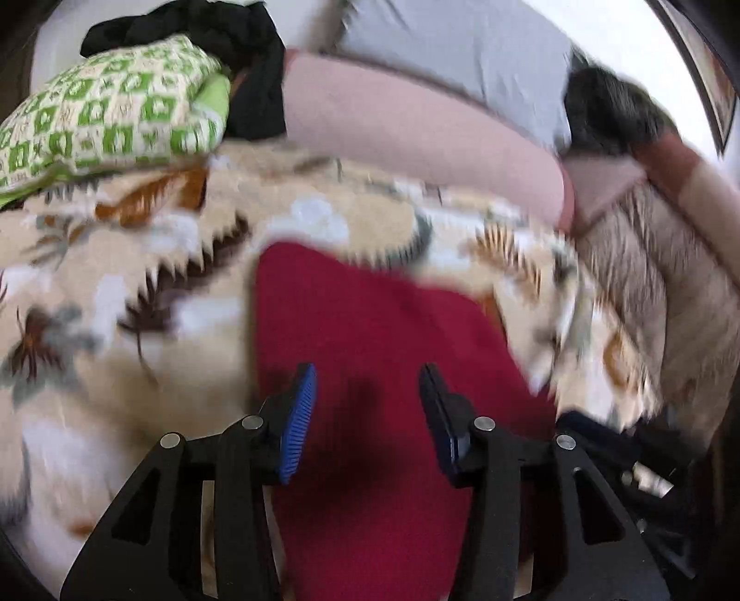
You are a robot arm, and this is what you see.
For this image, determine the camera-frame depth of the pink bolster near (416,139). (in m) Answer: I'd say 0.416 meters.
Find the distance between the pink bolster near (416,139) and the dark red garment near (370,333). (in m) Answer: My estimate is 0.386 meters.
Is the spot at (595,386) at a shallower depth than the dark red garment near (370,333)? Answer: No.
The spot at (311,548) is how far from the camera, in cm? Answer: Looks like 9.4 centimeters.
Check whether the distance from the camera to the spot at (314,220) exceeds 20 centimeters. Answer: Yes.
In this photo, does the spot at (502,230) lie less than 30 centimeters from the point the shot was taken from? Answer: No.
